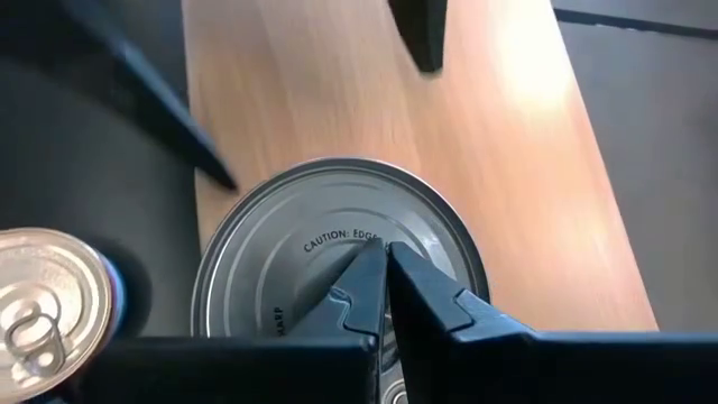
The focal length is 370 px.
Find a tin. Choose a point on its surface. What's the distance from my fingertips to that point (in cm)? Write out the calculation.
Where the fingertips would meet: pixel (393, 265), depth ≈ 10.9 cm
Tin: pixel (334, 202), depth ≈ 10.8 cm
Ahead = object depth - fingertip depth = 10.8 - 10.9 = -0.1 cm
Right of the fingertips ≈ -1.7 cm
Down from the fingertips ≈ -1.9 cm
Total distance = sqrt(ahead^2 + right^2 + down^2) = sqrt((-0.1)^2 + (-1.7)^2 + (-1.9)^2) = 2.6 cm
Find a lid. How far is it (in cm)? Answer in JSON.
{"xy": [56, 295], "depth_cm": 18.6}
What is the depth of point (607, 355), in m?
0.034
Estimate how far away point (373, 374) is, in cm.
3.6
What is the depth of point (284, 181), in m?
0.107
